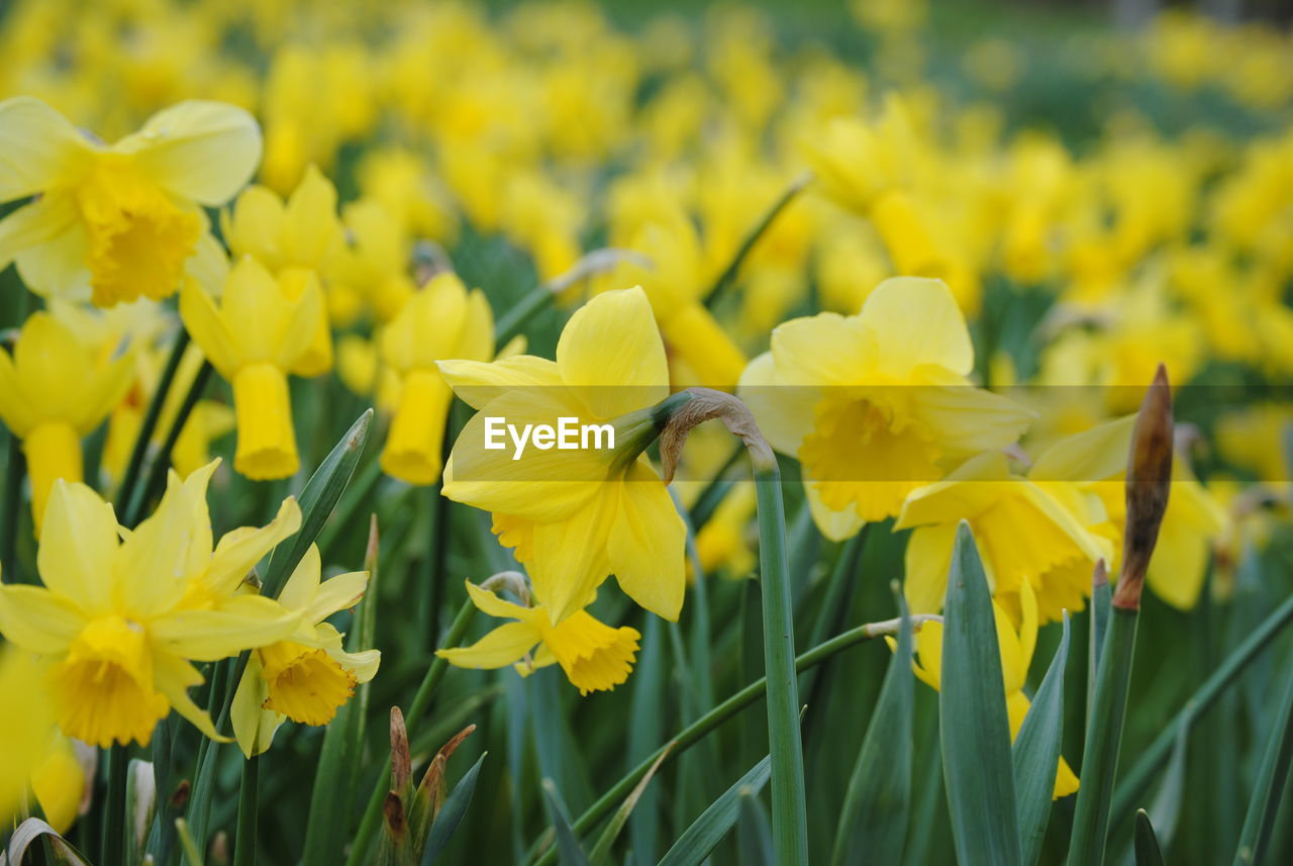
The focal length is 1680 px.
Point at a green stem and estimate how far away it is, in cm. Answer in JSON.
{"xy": [151, 421], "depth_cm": 46.0}
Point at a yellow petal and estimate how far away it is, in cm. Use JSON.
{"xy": [648, 545], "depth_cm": 37.3}
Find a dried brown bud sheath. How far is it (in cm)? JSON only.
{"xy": [1148, 489], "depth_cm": 34.6}
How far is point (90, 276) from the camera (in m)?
0.476
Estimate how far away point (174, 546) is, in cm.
34.2
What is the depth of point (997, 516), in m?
0.420
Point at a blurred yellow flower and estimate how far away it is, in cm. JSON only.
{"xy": [258, 356], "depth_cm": 45.7}
